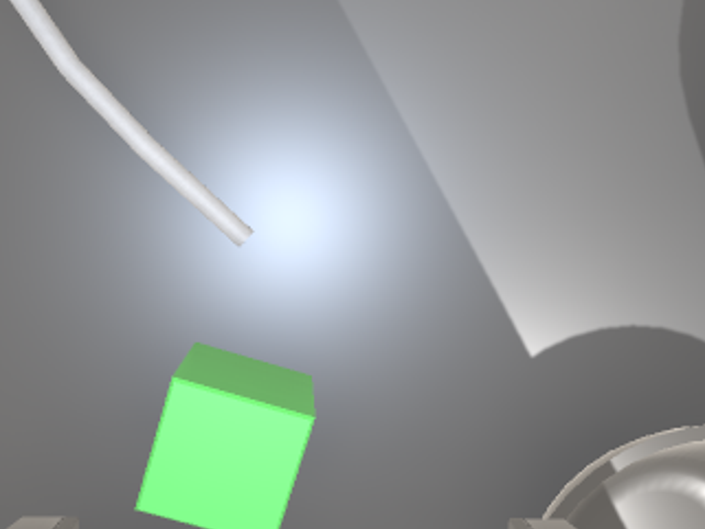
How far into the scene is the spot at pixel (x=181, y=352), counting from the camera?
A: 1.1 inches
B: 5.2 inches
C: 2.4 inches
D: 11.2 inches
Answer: B
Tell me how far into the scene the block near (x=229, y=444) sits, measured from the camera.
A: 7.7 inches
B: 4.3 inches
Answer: B
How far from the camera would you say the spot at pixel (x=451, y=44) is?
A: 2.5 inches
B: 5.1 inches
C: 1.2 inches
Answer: B
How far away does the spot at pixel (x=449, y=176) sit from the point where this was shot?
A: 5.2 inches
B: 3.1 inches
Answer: A
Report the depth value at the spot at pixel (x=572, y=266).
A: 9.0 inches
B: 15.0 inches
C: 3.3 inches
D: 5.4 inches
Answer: D
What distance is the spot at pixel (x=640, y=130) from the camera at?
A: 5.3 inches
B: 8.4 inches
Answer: A
